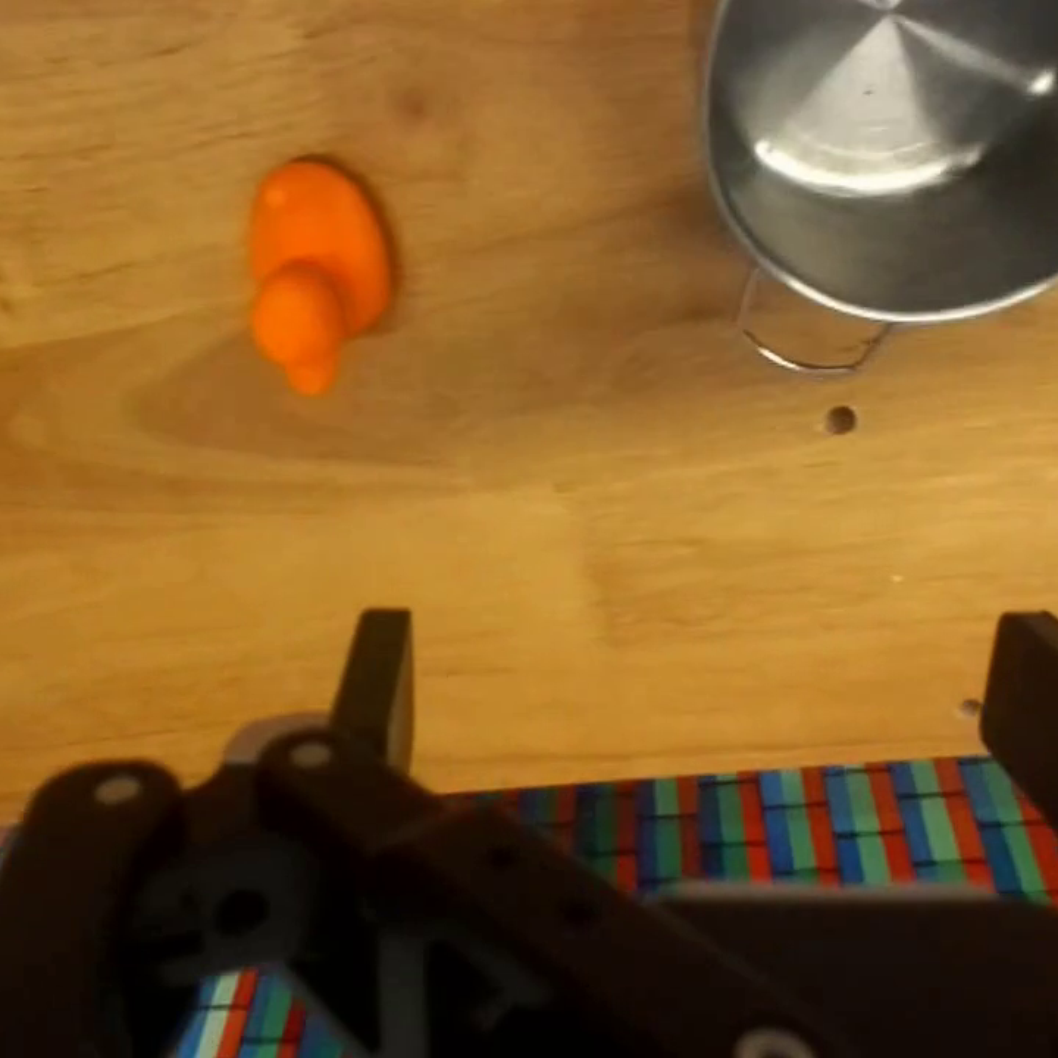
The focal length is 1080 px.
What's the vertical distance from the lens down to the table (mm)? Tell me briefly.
The camera is 285mm above the table.
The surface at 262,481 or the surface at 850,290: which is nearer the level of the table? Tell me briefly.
Of the surface at 262,481 and the surface at 850,290, the surface at 262,481 is lower.
